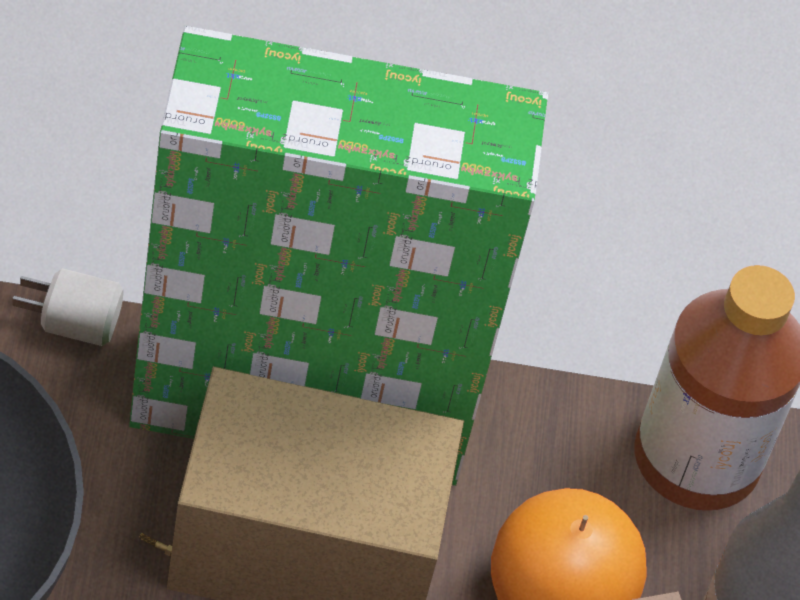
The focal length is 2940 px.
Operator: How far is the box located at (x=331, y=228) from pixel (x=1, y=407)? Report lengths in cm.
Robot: About 20 cm
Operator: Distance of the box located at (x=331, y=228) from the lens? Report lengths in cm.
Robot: About 126 cm
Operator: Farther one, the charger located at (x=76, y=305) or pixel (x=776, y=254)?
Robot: Pixel (x=776, y=254)
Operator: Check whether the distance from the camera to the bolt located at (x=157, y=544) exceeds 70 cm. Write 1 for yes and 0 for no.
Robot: 1
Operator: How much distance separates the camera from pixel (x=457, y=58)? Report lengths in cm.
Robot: About 252 cm
